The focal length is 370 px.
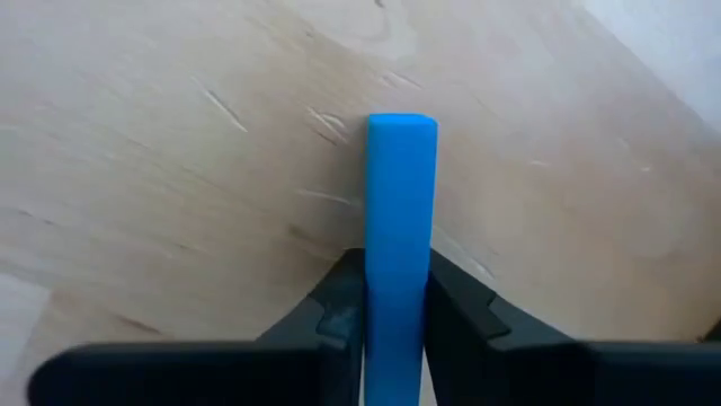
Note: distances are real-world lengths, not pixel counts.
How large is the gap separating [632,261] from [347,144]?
9.7cm

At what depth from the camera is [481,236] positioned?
4.09 inches

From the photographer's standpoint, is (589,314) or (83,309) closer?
(83,309)

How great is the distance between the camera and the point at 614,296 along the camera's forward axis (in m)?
0.117

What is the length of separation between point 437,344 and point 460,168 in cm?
4.5

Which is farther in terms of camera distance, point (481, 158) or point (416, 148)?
point (481, 158)

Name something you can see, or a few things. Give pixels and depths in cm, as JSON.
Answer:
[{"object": "long blue block", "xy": [401, 214], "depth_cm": 7.7}]

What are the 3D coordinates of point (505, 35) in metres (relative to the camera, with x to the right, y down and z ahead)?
(0.035, -0.041, 0.089)

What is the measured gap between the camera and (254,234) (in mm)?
95

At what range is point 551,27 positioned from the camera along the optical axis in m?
0.090

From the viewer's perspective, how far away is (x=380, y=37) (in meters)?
0.085

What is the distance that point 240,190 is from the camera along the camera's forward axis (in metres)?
0.091

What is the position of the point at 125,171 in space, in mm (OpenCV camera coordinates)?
(-56, -7, 86)

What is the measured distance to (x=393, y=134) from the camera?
0.243 ft

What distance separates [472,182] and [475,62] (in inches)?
1.20

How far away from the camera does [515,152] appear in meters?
0.098

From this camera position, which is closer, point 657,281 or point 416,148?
point 416,148
